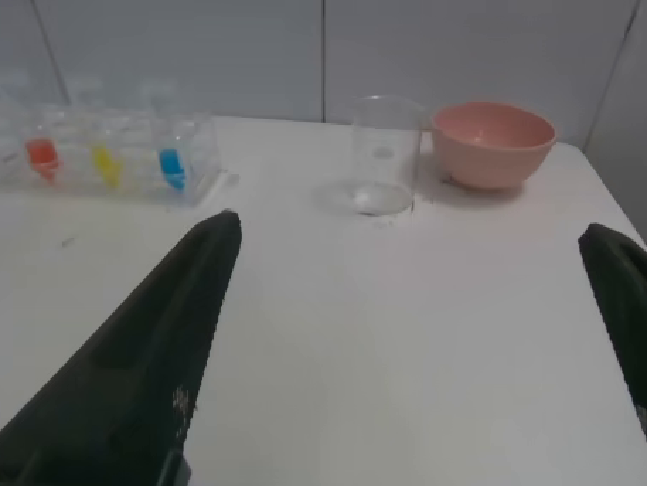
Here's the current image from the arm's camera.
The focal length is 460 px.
- Looking at this photo, what's the depth of the point at 357,282?
- ~41 centimeters
- I need to know if the point at 552,91 is closer than 28 centimeters to the camera.
- no
- Compare the depth of the point at 460,57 and the point at 74,101; which is closer to the camera?
- the point at 460,57
- Give me the depth of the point at 634,194.
- ~69 centimeters
